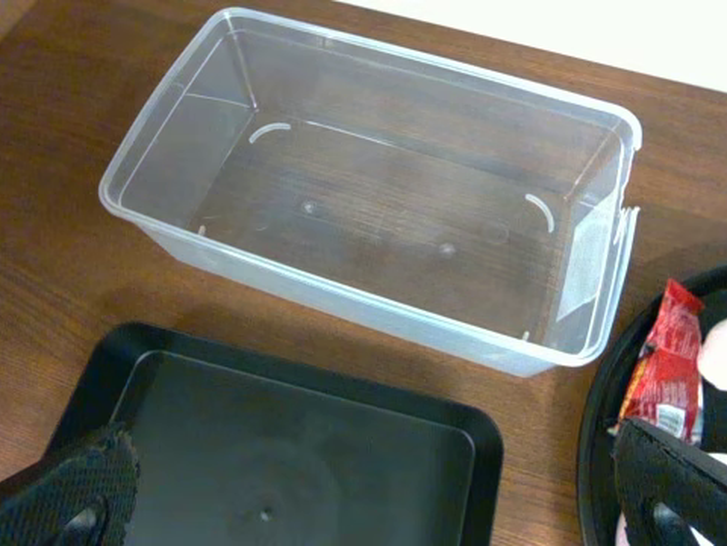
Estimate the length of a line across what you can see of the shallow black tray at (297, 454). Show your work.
Actual size ≈ 27.5 cm
Opposite edges: (64, 416), (491, 524)
Apparent size = √((491 − 64)² + (524 − 416)²) = 440 px
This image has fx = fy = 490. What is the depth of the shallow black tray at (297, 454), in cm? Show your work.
Depth = focal length × actual size ÷ apparent size = 490 × 27.5 ÷ 440 = 30.6 cm
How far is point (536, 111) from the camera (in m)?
0.353
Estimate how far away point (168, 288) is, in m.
0.380
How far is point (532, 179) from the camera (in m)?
0.415
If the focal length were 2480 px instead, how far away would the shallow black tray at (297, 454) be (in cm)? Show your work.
Depth = focal length × actual size ÷ apparent size = 2480 × 27.5 ÷ 440 = 155.0 cm
